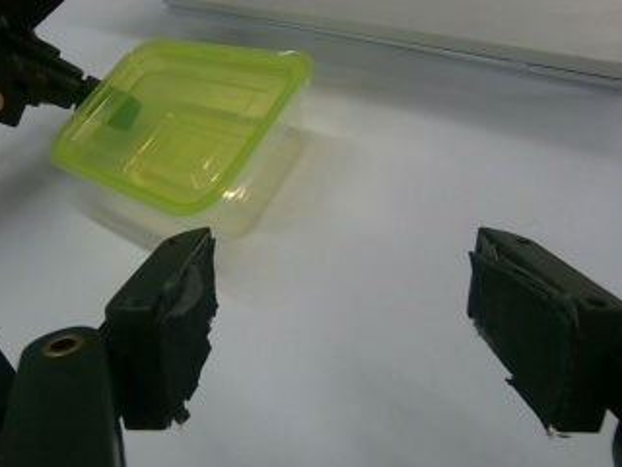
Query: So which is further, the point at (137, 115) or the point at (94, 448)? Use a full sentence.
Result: Seen from the camera, of the point at (137, 115) and the point at (94, 448) the further one is the point at (137, 115).
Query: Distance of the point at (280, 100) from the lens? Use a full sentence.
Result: Judging by eye, the point at (280, 100) is 22.2 cm from the camera.
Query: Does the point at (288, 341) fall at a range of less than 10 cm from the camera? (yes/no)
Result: no
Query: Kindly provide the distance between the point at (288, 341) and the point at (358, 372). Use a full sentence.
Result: The point at (358, 372) lies at a distance from the point at (288, 341) of about 3.8 cm.
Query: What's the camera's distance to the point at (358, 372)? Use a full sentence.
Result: Seen from the camera, the point at (358, 372) lies at a depth of 18.9 cm.
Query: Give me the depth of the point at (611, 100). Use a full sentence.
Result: From the viewpoint of this photo, the point at (611, 100) is 21.5 cm away.
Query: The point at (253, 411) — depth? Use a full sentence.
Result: In camera coordinates, the point at (253, 411) has a depth of 19.5 cm.
